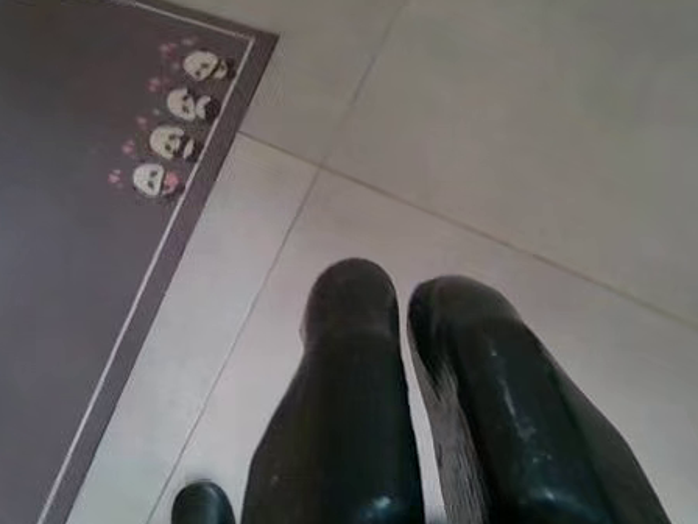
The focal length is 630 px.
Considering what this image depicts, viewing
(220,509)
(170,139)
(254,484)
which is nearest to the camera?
(254,484)

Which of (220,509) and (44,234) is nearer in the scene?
(220,509)

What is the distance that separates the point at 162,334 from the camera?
695 mm

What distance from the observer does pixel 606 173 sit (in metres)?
0.671

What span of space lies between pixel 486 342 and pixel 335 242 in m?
0.621

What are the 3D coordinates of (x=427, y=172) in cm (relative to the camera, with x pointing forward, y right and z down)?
(69.5, 8.7, -9.9)

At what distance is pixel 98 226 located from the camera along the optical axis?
732mm

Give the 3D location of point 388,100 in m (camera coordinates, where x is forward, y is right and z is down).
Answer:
(0.718, 0.046, -0.183)

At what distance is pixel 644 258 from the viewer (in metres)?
0.651

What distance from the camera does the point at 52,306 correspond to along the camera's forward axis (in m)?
0.720

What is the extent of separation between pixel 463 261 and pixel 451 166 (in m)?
0.107

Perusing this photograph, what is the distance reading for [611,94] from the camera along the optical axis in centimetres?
69.0

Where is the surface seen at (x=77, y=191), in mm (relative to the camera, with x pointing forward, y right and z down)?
(746, -324, -85)

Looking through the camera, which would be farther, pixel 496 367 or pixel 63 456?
pixel 63 456

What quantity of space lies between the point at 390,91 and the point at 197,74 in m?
0.234

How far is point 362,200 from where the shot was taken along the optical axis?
27.43 inches

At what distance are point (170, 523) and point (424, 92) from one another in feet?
1.785

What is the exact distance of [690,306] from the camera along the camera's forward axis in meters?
0.637

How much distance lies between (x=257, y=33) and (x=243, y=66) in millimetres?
45

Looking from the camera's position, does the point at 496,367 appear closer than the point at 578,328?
Yes

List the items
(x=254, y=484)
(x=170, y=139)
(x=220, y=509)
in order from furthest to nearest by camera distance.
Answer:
(x=170, y=139), (x=220, y=509), (x=254, y=484)

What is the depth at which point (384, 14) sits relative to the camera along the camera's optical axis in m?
0.744

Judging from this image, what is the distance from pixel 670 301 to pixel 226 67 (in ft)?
1.821
